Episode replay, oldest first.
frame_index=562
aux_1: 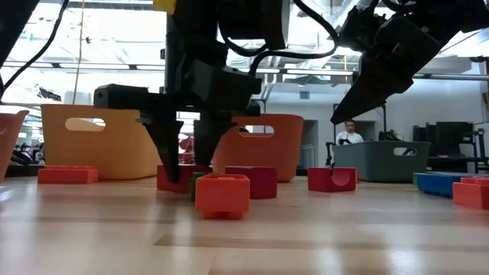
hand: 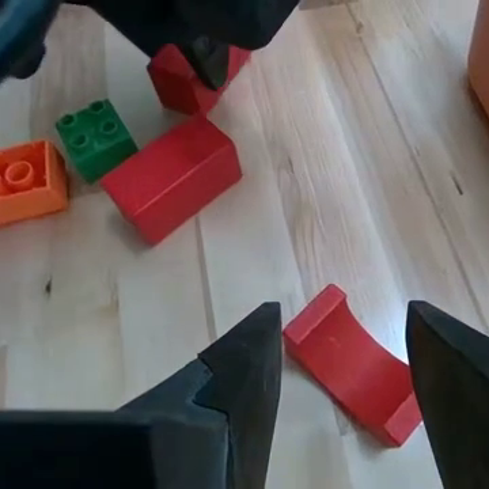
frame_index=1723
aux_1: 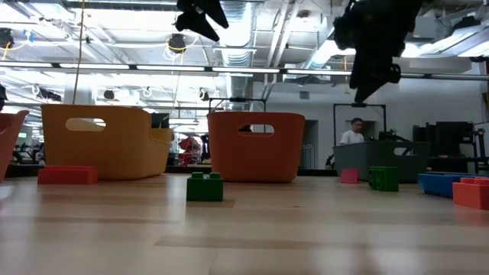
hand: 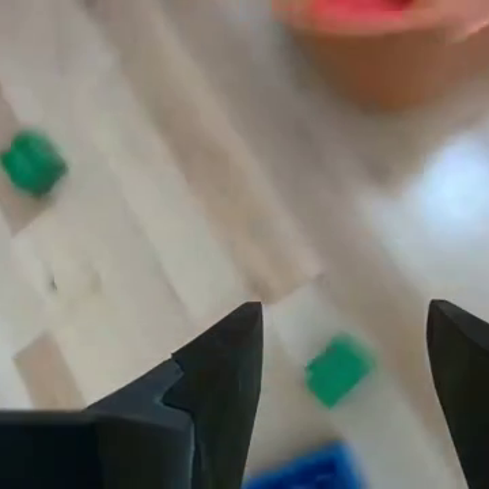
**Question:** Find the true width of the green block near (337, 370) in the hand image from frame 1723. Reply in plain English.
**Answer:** 2.4 centimeters wide.

